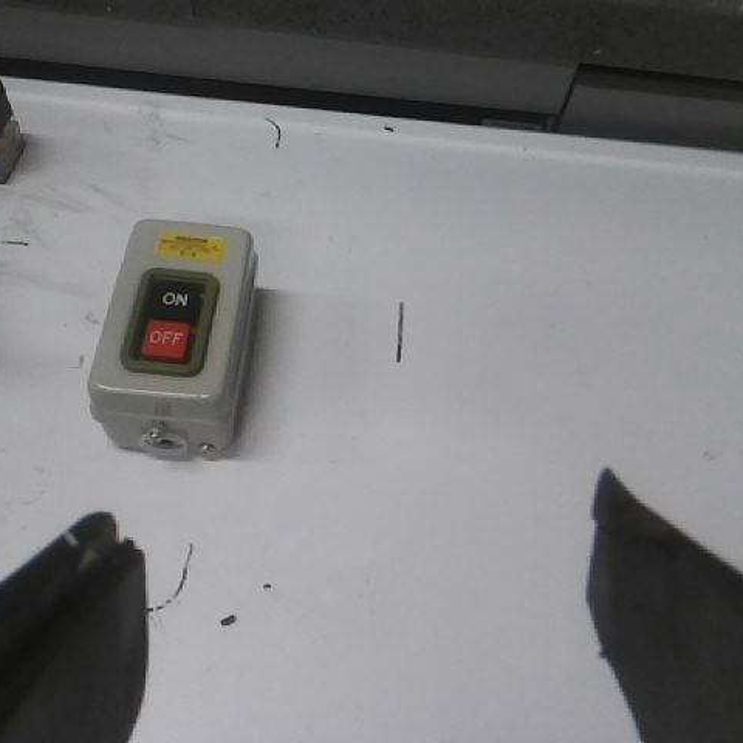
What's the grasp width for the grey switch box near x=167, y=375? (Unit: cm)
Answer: 6.0cm
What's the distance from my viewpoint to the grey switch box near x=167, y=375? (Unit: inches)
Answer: 12.1in
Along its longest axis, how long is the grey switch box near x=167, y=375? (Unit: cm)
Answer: 10.6cm
